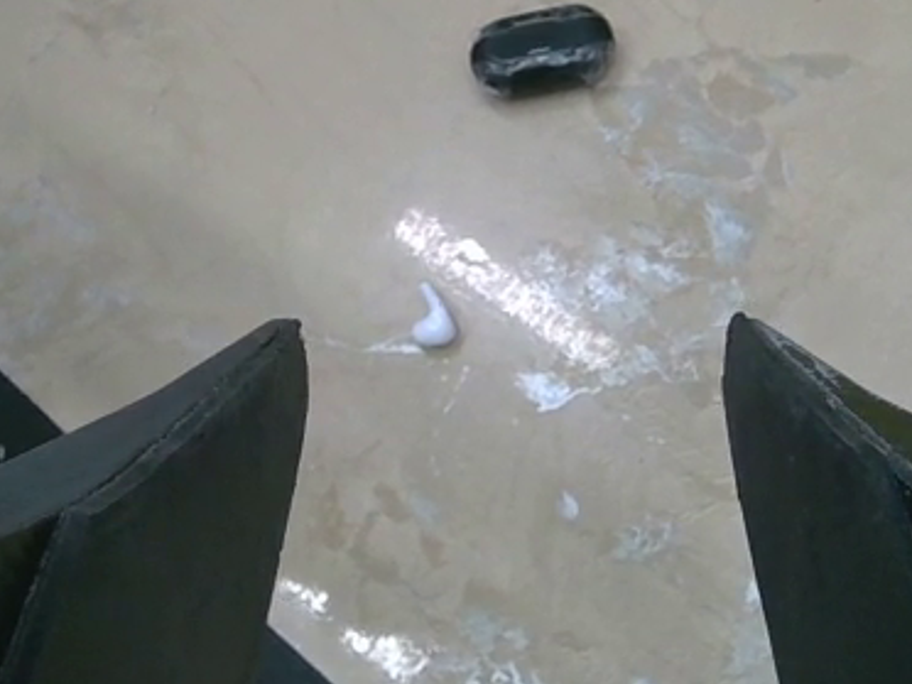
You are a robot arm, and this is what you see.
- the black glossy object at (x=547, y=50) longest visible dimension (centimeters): 6.5
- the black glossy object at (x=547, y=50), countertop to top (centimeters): 2.5
